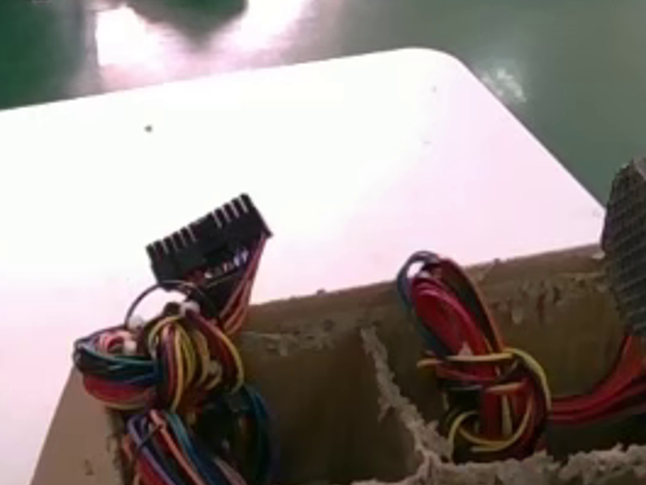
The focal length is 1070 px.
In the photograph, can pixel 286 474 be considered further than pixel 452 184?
No

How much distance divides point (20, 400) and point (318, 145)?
395mm

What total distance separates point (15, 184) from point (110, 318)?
0.205 metres

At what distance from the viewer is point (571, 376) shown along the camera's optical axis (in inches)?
19.40

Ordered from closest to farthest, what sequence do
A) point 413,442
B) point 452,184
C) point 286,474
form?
1. point 413,442
2. point 286,474
3. point 452,184

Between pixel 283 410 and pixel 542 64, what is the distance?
2.195 m

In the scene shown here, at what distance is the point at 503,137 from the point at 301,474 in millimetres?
603

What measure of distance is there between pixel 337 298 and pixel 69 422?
12.0cm

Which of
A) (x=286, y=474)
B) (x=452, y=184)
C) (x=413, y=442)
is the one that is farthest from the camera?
(x=452, y=184)

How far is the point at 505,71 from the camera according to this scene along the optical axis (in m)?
2.506

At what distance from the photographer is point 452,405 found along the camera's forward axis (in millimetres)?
454

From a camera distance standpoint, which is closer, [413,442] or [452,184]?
[413,442]

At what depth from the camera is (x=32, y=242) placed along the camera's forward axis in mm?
871

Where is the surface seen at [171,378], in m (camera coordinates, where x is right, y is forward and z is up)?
(-0.055, 0.382, -0.048)

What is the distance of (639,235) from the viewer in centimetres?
14.7

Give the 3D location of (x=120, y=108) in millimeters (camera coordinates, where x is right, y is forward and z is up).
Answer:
(-204, 1045, 134)

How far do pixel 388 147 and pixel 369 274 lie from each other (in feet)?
0.604

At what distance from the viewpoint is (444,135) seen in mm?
1022

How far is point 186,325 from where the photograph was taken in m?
0.406

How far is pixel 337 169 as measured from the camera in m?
0.975

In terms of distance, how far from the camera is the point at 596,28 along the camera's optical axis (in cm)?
267.6

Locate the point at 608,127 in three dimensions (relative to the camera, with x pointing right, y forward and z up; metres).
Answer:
(0.597, 2.338, 0.249)
